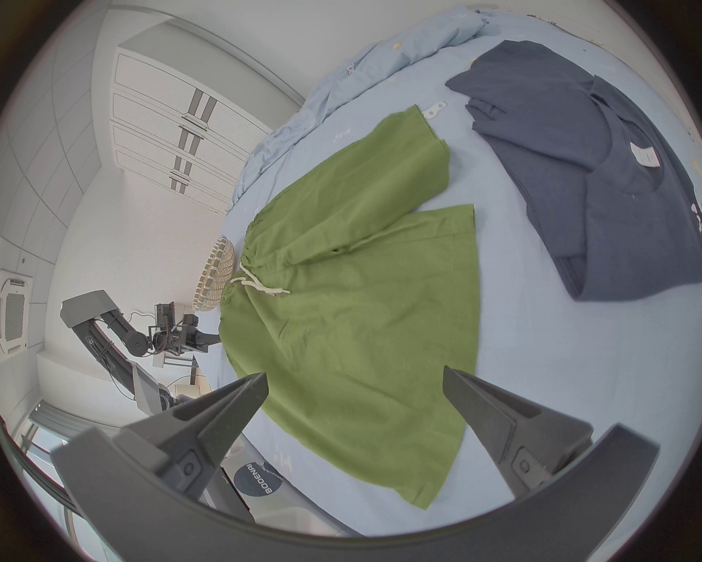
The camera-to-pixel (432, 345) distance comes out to 14.0 centimeters.
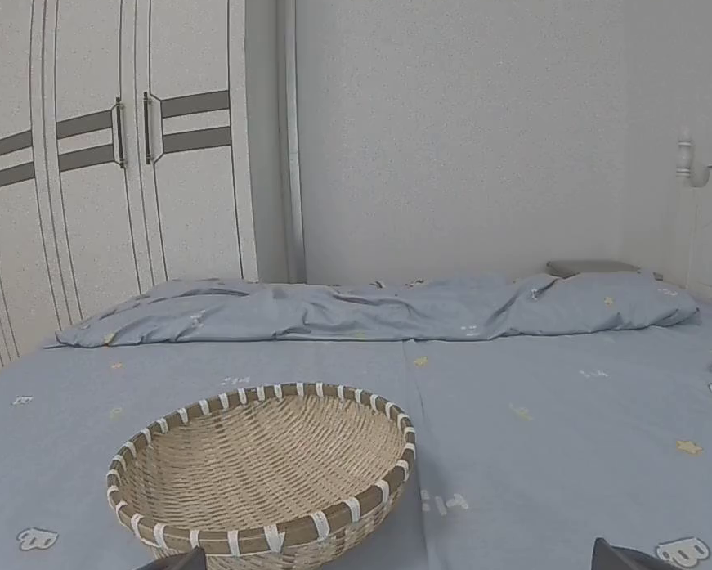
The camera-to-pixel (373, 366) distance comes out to 73.0 centimeters.
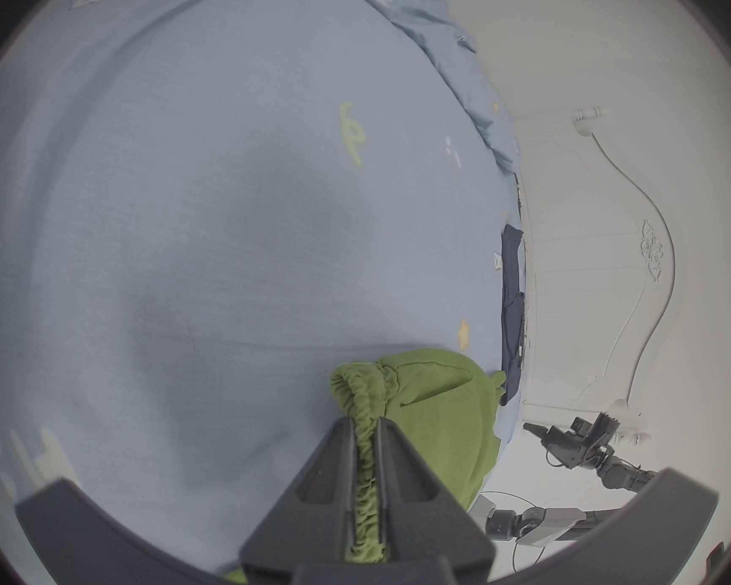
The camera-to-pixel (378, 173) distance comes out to 14.2 centimeters.
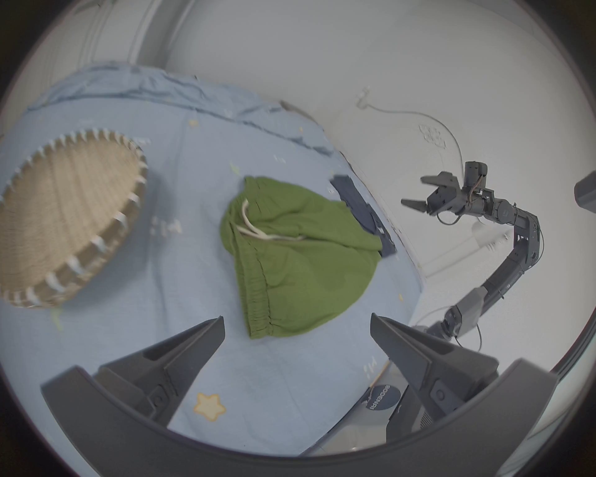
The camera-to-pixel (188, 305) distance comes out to 17.2 centimeters.
